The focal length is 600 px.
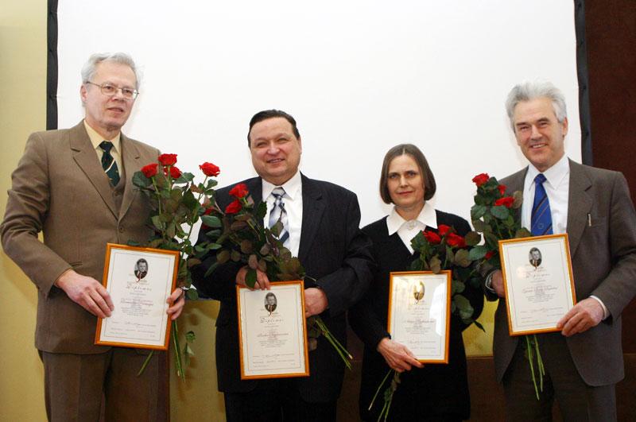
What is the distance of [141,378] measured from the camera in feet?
7.59

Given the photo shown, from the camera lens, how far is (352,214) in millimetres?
2648

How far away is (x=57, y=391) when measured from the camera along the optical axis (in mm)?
2174

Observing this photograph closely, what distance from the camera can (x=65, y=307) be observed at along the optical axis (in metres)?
2.21

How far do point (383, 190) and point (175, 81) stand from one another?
4.59 feet

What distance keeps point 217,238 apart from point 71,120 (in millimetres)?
1457

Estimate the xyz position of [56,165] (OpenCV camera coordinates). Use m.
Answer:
(-1.00, -0.17, 2.30)

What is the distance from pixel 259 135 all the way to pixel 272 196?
27 centimetres

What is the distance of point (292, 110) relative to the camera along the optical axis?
3.39 meters

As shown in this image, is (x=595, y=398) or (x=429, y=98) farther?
(x=429, y=98)

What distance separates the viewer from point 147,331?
2.23m

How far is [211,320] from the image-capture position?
333cm

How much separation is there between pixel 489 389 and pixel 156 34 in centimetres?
272

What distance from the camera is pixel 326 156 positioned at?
338 cm

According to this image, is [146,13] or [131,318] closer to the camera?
[131,318]

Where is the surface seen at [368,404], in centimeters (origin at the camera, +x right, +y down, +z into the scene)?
(22, 83, 255)

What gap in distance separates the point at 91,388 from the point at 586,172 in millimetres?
2106

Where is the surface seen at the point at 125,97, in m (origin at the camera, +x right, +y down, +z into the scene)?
(-0.79, -0.46, 2.45)

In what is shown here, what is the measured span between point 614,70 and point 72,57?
3145mm

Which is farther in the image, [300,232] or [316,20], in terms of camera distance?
[316,20]

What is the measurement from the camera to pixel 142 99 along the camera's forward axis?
337 centimetres
